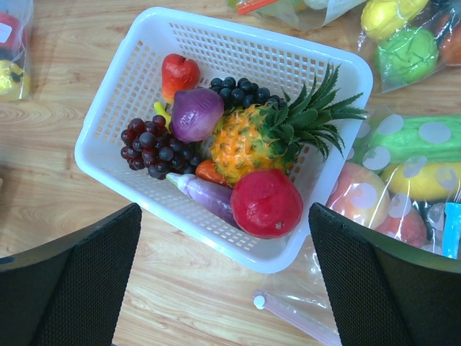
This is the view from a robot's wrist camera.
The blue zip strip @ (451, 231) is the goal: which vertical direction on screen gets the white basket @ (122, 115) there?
down
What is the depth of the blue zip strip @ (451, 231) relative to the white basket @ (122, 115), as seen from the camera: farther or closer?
closer
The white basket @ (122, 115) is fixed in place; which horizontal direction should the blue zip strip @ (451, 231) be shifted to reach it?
left
